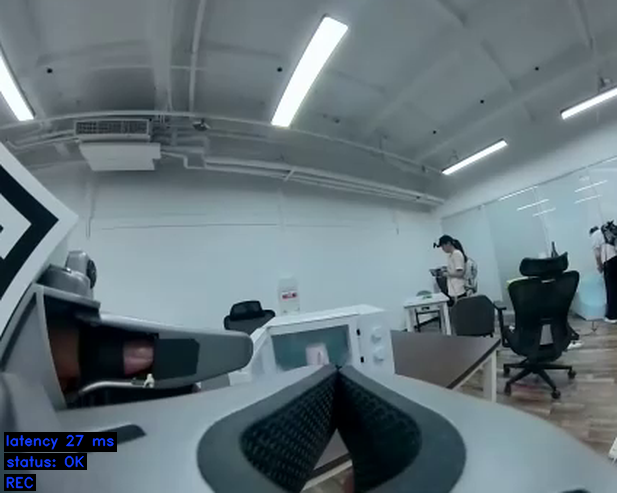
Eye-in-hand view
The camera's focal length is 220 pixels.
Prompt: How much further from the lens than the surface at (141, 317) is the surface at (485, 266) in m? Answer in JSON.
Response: {"estimate_m": 1.32}

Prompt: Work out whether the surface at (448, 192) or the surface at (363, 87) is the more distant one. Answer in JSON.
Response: {"estimate": "surface at (448, 192)"}

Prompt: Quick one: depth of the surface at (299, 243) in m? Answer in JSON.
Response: {"estimate_m": 3.27}

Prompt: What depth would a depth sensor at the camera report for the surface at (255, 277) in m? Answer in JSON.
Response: {"estimate_m": 2.91}

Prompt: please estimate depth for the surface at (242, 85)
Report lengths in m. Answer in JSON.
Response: {"estimate_m": 2.40}

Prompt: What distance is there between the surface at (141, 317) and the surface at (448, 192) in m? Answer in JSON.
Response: {"estimate_m": 5.90}

